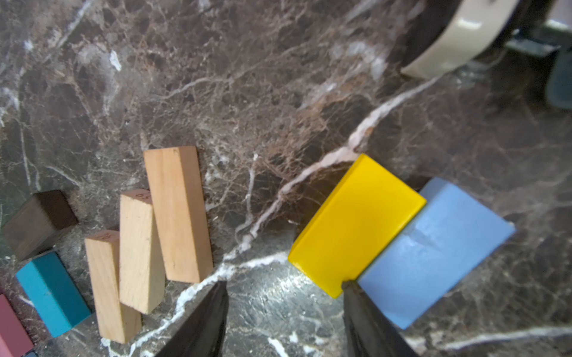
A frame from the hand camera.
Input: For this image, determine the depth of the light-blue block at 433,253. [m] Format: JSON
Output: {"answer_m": 0.082}
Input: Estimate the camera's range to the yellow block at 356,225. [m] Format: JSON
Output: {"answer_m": 0.088}
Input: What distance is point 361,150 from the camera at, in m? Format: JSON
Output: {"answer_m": 0.097}
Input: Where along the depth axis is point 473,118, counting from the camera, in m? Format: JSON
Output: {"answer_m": 0.084}
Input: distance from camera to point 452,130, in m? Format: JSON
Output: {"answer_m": 0.087}
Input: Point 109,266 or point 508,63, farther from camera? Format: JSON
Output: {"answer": "point 109,266"}
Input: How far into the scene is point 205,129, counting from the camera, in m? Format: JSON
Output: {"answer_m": 0.116}
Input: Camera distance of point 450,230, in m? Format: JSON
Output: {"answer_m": 0.079}
